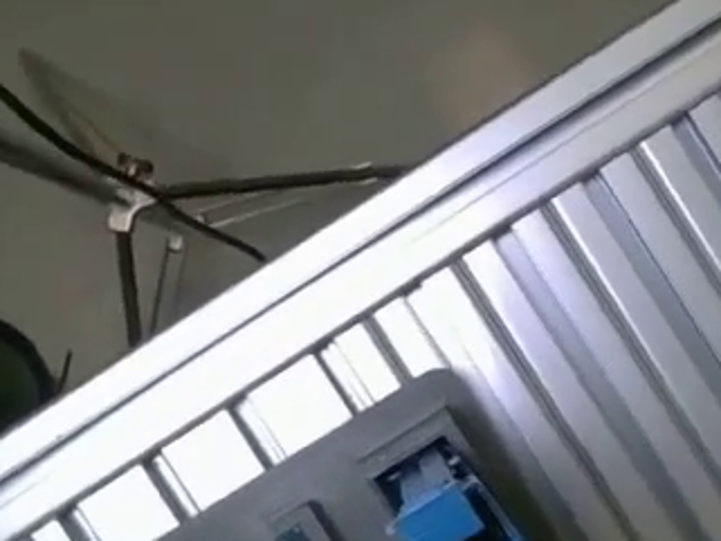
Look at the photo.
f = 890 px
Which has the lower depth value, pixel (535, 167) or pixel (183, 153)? pixel (535, 167)
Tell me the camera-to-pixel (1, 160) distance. about 117.4 centimeters
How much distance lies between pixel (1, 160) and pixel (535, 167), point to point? about 98.6 centimeters
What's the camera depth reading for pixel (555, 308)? about 33.5 centimeters
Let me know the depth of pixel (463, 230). about 34.0 centimeters
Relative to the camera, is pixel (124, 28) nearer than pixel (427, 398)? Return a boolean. false
